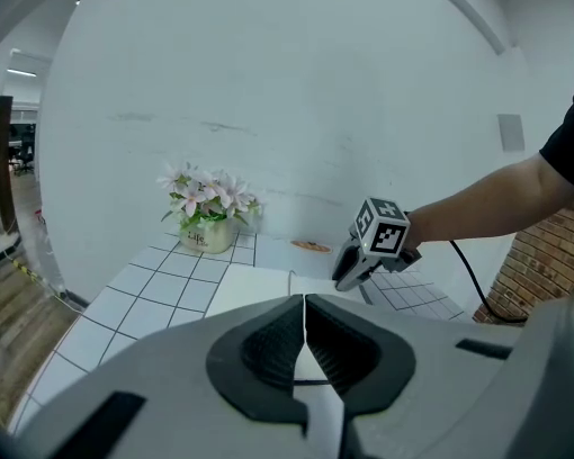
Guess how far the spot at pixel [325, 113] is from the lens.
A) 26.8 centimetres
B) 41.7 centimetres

B)

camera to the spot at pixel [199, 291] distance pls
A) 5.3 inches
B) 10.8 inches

B)

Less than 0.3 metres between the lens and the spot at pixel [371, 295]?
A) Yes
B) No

B)

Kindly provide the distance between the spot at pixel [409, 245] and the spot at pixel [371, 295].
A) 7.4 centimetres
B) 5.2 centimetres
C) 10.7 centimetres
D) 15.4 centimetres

D)

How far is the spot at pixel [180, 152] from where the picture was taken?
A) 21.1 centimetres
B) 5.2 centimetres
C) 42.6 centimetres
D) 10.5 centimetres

C)

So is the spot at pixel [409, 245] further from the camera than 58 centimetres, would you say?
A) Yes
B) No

B)

